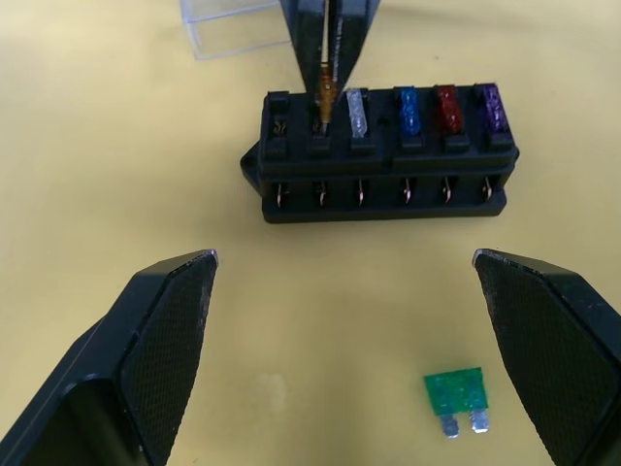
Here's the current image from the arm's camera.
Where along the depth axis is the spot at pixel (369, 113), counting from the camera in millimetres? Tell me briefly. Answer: Around 142 millimeters.
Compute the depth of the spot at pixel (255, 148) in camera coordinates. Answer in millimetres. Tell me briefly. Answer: Depth: 166 millimeters.
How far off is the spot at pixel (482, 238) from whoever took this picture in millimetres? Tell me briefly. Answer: It's about 154 millimeters away.
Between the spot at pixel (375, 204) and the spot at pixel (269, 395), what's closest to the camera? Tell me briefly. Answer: It looks like the spot at pixel (269, 395) is nearer.
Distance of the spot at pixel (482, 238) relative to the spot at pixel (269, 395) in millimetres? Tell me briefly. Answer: 102 millimeters
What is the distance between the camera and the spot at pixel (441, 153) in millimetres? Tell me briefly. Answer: Somewhere near 134 millimeters.
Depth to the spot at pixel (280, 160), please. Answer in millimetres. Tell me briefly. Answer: Looks like 135 millimeters.
